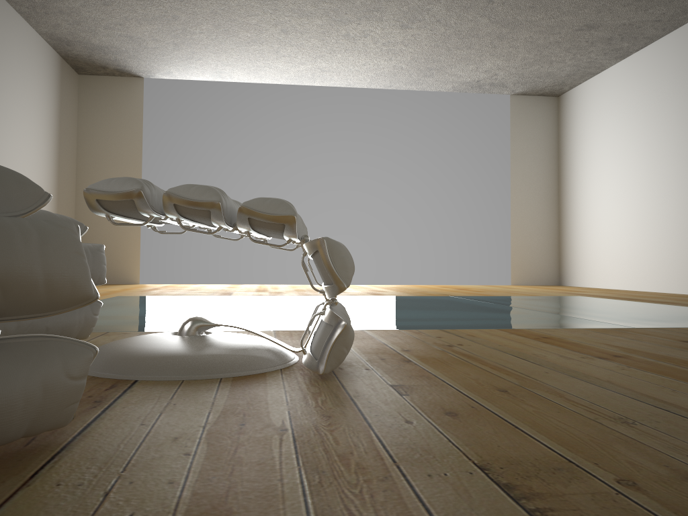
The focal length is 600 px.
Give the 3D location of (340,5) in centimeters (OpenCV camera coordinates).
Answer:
(-3, -200, 507)

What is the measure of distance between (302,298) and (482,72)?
394 cm

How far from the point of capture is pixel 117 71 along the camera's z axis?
270 inches

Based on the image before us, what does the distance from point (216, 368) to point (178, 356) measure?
91 millimetres

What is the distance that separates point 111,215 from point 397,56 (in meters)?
5.43

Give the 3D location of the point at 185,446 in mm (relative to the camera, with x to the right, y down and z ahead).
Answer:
(-209, 273, 788)

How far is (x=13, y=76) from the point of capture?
5180 mm

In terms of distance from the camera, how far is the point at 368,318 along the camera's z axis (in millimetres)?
2718

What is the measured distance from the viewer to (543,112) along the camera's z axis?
7722 millimetres

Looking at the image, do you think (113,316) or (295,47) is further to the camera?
(295,47)

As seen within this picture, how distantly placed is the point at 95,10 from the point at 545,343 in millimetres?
4943

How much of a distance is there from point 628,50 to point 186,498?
6.64m

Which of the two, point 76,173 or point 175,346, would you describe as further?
point 76,173

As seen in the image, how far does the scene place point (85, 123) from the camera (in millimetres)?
6966

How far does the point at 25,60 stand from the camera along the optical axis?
215 inches

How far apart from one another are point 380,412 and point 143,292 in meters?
4.38

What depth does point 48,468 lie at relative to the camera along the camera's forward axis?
2.30ft

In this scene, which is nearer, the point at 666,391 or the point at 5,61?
the point at 666,391

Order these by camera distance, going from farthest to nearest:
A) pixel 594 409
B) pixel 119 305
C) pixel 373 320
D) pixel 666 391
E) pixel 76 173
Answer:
1. pixel 76 173
2. pixel 119 305
3. pixel 373 320
4. pixel 666 391
5. pixel 594 409

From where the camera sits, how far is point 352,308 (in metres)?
3.30

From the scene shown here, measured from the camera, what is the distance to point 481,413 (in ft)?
3.20

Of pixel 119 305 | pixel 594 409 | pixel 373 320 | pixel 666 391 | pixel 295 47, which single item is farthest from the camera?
pixel 295 47

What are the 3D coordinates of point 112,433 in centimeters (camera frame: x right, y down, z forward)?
(-33, 27, 84)
